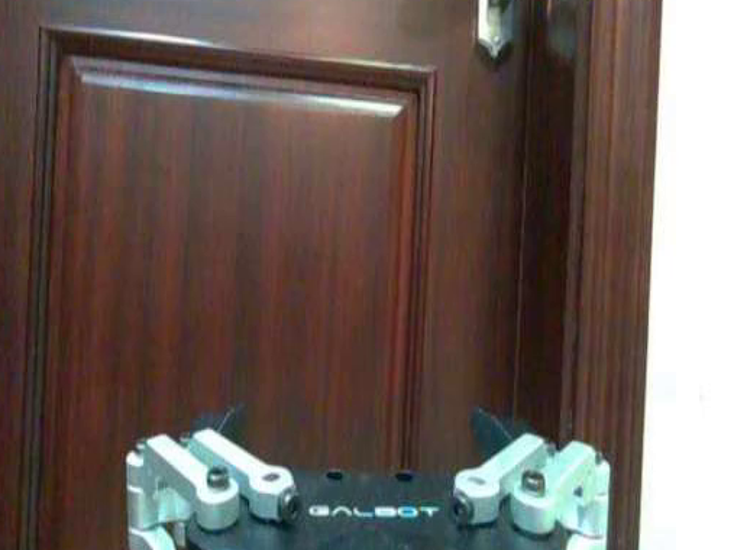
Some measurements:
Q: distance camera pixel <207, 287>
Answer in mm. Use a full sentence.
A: Pixel <207, 287> is at a depth of 531 mm.
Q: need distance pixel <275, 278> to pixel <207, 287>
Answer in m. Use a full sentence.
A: From pixel <275, 278> to pixel <207, 287> it is 0.078 m.
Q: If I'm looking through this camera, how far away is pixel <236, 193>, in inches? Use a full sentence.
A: The z-distance from the camera to pixel <236, 193> is 21.0 in.
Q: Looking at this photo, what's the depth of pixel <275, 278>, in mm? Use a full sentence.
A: The z-distance from the camera to pixel <275, 278> is 542 mm.
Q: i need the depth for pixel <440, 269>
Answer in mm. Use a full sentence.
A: Measured from the camera, pixel <440, 269> is 569 mm away.
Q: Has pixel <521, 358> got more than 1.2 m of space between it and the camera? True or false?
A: False
